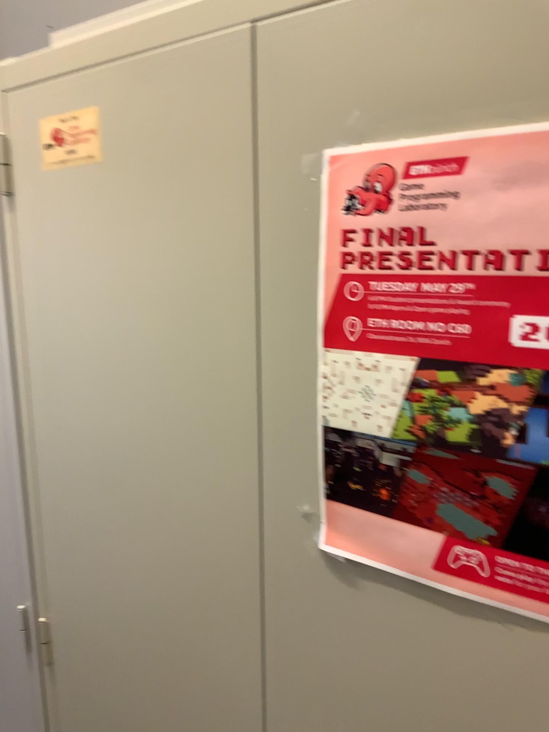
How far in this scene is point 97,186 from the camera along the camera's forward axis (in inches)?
31.9

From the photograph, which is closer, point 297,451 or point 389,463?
point 389,463

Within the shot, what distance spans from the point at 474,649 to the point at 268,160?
20.9 inches

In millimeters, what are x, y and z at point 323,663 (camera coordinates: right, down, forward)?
(57, 352, 701)

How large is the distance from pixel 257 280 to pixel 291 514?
0.88 ft

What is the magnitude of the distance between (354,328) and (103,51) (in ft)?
1.63

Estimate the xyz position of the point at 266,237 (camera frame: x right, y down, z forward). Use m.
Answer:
(-0.01, -0.13, 0.66)

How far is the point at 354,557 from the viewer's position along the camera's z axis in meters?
0.65

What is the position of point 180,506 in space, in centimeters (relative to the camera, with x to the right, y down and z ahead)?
(-12, 20, 81)

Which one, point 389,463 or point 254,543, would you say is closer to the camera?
point 389,463

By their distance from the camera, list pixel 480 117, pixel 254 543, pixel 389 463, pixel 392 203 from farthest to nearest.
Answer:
pixel 254 543 → pixel 389 463 → pixel 392 203 → pixel 480 117

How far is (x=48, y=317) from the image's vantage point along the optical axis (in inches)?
36.1

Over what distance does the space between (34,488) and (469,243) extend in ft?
2.72

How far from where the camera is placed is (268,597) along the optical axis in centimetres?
74

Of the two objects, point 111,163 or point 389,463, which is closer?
point 389,463

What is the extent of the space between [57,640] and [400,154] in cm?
97

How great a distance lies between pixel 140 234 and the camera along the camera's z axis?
0.77 m

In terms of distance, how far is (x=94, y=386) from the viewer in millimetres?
878

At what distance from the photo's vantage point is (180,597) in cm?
84

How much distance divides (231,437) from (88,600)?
453 millimetres

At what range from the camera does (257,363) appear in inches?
27.3

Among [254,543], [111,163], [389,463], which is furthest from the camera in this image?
[111,163]

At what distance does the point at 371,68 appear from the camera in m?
0.56
